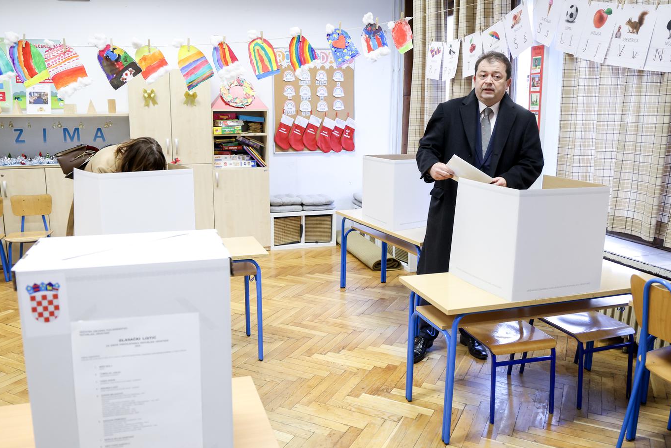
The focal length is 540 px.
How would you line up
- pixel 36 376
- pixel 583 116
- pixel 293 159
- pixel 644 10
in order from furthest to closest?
1. pixel 293 159
2. pixel 583 116
3. pixel 644 10
4. pixel 36 376

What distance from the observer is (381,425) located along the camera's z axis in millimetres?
2577

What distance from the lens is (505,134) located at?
2758 mm

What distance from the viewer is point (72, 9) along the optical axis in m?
5.11

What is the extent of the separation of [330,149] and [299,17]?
4.85 feet

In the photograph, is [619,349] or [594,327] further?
[619,349]

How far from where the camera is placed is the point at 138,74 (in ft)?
13.4

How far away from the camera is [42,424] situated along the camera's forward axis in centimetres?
81

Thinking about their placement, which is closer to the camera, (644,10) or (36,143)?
(644,10)

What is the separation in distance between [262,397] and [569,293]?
1.59m

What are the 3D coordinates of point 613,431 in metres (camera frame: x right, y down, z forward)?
(1.29, 0.96, 2.53)

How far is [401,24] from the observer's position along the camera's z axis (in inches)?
171

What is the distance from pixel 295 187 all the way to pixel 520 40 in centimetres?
307

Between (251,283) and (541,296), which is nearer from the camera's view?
(541,296)

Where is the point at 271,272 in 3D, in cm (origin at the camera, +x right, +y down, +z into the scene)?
(-60, 45, 500)

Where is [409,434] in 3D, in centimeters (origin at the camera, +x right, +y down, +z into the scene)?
(34, 97, 251)

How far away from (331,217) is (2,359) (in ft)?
11.3

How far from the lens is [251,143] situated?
18.4ft

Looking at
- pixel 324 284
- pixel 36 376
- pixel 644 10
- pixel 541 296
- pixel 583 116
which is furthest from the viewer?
pixel 324 284

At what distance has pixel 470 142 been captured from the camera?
2866 millimetres

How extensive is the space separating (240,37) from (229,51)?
153 cm

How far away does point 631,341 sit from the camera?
2731mm

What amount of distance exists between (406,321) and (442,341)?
365mm
